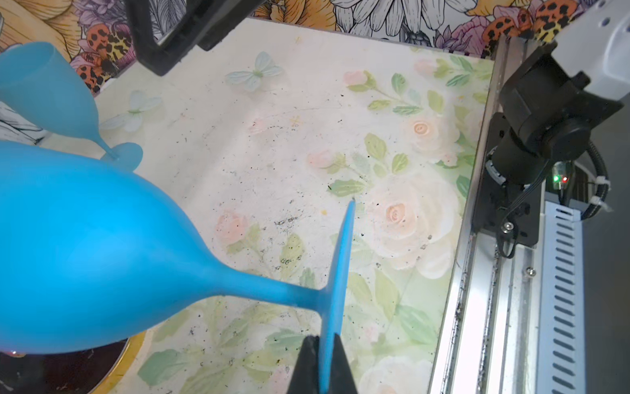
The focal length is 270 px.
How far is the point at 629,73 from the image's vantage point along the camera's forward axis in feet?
0.682

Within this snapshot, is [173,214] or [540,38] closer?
[173,214]

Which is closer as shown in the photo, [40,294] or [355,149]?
[40,294]

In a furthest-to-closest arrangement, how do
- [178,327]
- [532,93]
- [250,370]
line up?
[178,327] → [250,370] → [532,93]

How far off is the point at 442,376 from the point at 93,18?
0.812 meters

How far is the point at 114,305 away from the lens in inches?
3.81

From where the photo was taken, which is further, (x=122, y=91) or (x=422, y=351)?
(x=122, y=91)

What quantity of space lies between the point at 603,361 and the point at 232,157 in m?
0.497

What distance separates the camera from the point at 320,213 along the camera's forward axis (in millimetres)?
371

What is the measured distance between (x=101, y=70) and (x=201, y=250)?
69.0cm

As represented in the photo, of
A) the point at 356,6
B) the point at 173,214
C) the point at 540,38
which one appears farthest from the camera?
the point at 356,6

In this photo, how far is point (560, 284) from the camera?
29.3 centimetres

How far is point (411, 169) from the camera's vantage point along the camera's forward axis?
0.391 metres

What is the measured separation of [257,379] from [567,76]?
390mm

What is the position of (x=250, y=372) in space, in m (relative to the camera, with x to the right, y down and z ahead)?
(-0.068, 0.171, 0.286)

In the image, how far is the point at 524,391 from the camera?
25.3 cm

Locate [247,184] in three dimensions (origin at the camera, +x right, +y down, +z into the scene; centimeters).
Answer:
(-10.1, -1.8, 40.8)

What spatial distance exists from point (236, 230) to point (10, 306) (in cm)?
28.6

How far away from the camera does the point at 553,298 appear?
11.33 inches

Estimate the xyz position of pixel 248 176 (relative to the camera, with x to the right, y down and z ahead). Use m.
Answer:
(-0.102, -0.029, 0.417)

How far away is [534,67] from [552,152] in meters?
0.077

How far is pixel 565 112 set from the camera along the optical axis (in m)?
0.233

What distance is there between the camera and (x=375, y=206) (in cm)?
36.8
